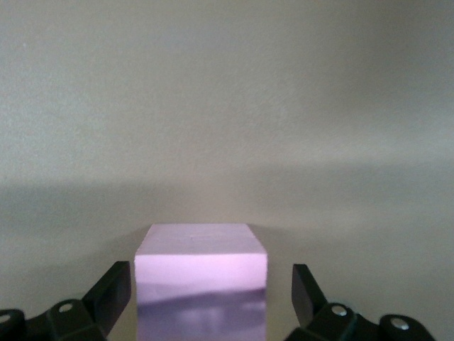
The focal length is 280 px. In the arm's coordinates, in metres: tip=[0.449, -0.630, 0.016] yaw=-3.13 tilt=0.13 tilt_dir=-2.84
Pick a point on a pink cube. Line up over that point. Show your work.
Pink cube: at (202, 266)
Spot straight below the gripper: (212, 277)
Error right in the picture ≈ -0.006 m
Error up in the picture ≈ 0.021 m
Picture right, in the arm's axes = (cos(yaw), sin(yaw)) = (cos(-3.13), sin(-3.13)) = (-1.000, -0.012)
Picture up, in the arm's axes = (-sin(yaw), cos(yaw)) = (0.012, -1.000)
Move = error right * picture right + error up * picture up = -0.006 * (-1.000, -0.012) + 0.021 * (0.012, -1.000) = (0.006, -0.021) m
Target = tip + move = (0.449, -0.630) + (0.006, -0.021) = (0.455, -0.651) m
Length of the move = sqrt(0.006^2 + (-0.021)^2) = 0.022 m
Already lined up (within 0.02 m)? 0.022 >= 0.02, so no
